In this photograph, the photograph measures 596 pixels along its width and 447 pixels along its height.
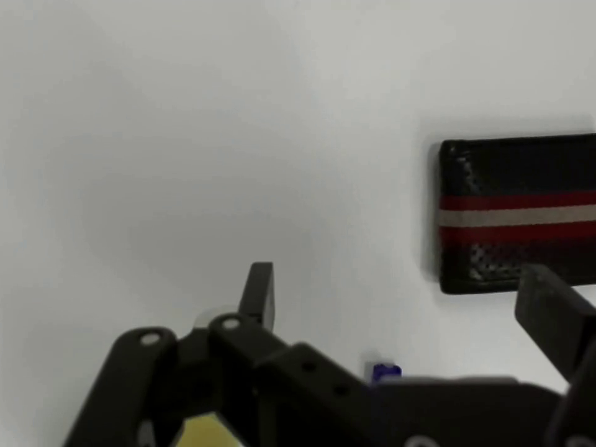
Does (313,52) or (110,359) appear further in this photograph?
(313,52)

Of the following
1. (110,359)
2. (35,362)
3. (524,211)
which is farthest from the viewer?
(35,362)

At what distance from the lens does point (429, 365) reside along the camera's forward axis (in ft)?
0.95

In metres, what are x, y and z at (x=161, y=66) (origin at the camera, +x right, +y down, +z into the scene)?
(-0.075, -0.086, 0.253)

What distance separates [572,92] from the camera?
0.26 meters

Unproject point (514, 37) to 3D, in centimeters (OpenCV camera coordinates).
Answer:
(12.4, -10.7, 25.8)

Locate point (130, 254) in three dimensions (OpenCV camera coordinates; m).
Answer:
(-0.098, 0.018, 0.270)

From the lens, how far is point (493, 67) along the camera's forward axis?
260mm

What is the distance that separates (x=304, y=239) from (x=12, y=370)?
0.19m

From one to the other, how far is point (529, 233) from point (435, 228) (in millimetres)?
52

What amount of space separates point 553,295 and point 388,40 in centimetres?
17.6

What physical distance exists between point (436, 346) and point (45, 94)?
273 millimetres

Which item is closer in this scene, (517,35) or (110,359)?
(110,359)

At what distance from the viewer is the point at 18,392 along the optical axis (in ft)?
0.92

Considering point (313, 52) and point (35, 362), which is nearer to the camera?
point (313, 52)

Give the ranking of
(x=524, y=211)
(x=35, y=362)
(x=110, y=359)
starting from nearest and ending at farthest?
1. (x=110, y=359)
2. (x=524, y=211)
3. (x=35, y=362)

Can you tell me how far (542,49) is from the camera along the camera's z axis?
10.21 inches

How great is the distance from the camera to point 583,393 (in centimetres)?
8.1

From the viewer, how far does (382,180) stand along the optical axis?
0.27 metres

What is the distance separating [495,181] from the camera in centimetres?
25.1

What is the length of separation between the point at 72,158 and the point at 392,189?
0.18 metres

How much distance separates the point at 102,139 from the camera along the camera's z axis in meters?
0.26

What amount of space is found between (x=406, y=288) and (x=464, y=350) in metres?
0.06
